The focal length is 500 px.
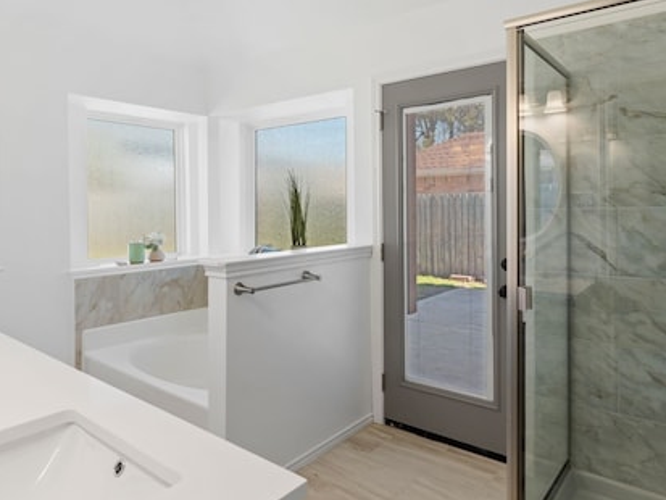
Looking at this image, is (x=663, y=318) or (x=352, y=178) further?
(x=352, y=178)

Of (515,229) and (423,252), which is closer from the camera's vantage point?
(515,229)

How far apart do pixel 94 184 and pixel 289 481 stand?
2.92 m

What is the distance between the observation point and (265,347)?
2.19m

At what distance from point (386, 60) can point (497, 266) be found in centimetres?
124

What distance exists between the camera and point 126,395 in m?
1.13

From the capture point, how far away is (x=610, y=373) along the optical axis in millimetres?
1951

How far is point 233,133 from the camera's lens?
145 inches

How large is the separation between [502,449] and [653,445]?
691 mm

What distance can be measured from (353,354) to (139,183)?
1.93 meters

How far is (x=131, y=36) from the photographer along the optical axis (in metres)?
2.97

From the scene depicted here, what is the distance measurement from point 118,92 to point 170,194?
2.83ft

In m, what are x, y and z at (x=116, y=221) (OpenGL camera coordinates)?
(-1.45, 0.19, -3.31)

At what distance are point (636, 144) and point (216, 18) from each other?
2.40m

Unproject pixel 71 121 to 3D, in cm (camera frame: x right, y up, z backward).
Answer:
(-155, 76, -289)

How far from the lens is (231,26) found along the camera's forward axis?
9.85ft

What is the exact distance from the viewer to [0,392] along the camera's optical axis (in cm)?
114

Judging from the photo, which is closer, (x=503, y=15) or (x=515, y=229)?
(x=515, y=229)

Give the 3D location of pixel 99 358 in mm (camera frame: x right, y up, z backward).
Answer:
(-1286, -592, -2779)

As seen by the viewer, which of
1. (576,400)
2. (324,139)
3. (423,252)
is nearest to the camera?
(576,400)

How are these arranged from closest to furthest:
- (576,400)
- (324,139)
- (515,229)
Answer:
(515,229) < (576,400) < (324,139)

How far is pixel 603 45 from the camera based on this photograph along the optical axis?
167 centimetres

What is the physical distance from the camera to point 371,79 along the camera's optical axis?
2.69 metres
